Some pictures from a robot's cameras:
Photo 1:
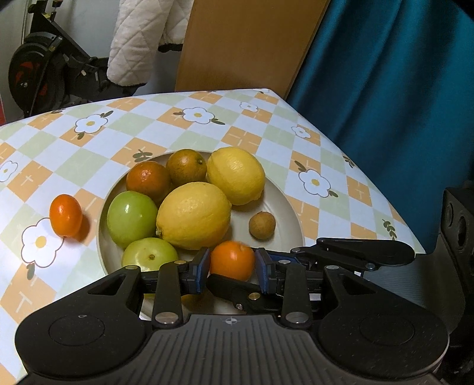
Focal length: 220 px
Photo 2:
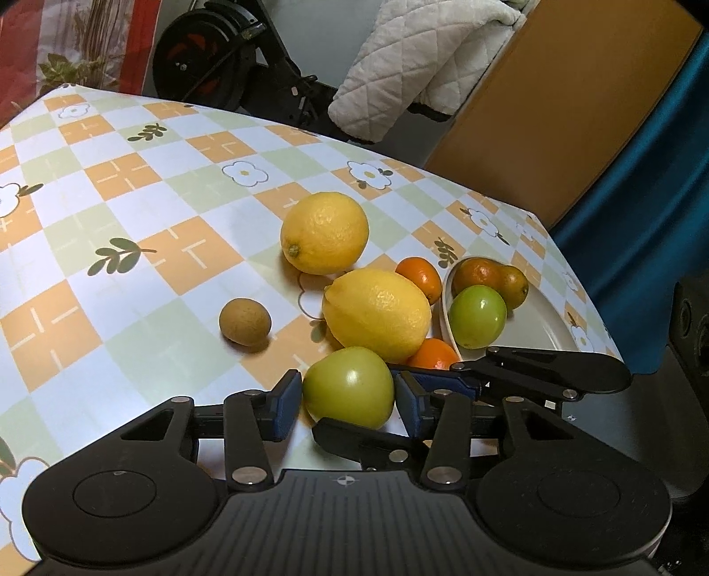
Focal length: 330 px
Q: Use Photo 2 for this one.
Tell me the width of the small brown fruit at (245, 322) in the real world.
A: About 0.029 m
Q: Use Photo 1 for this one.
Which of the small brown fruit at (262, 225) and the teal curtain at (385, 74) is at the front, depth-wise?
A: The small brown fruit
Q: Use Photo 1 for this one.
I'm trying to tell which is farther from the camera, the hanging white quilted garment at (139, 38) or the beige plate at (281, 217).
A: The hanging white quilted garment
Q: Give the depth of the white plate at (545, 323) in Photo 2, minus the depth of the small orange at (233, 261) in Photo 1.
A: 0.163 m
